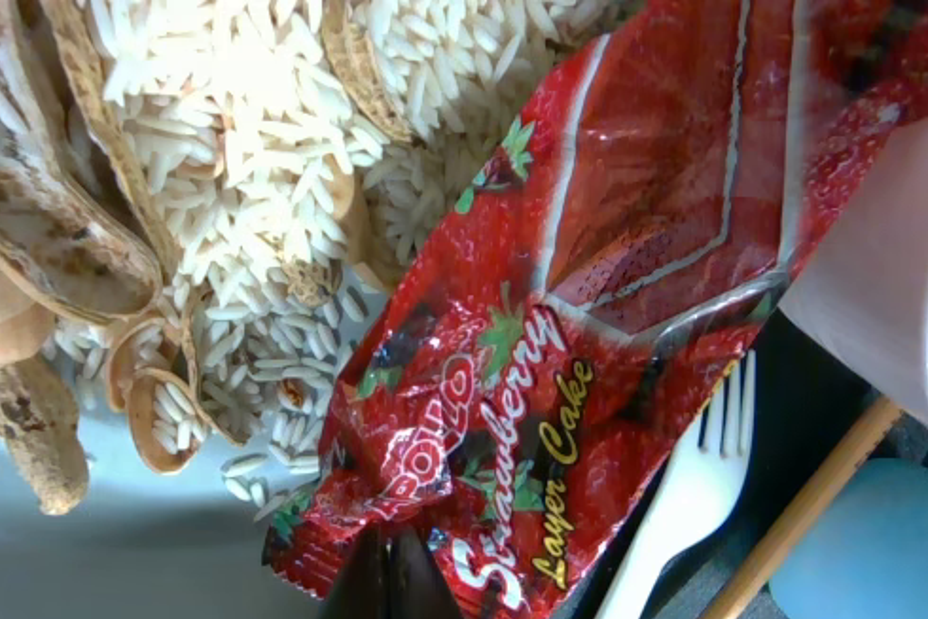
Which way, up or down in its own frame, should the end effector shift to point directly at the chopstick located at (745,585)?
down

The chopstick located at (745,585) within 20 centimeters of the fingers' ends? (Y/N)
Y

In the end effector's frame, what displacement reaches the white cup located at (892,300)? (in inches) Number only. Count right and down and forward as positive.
3.0, -1.5, 0.6

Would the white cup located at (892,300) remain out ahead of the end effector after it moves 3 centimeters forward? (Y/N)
N

